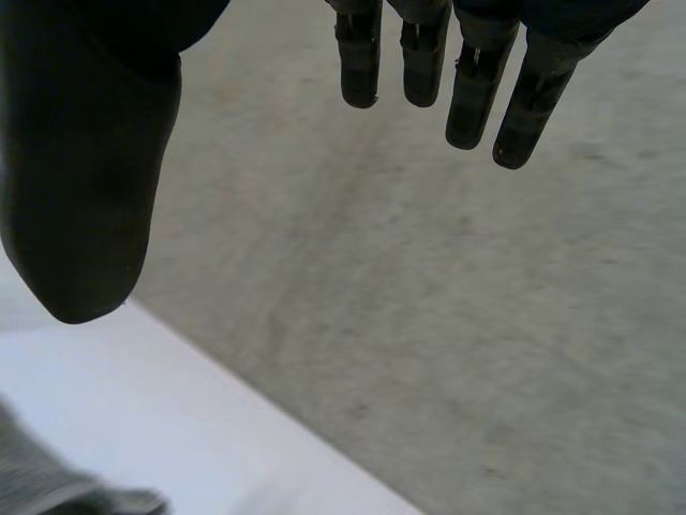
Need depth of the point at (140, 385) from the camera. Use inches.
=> approx. 23.4 in
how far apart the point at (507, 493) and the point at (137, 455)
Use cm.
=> approx. 49.9 cm
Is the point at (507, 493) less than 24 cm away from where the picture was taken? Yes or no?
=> no
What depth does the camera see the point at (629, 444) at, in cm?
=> approx. 56.0 cm
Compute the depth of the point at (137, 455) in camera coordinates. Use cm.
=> approx. 50.0 cm
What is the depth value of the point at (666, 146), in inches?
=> approx. 22.3 in
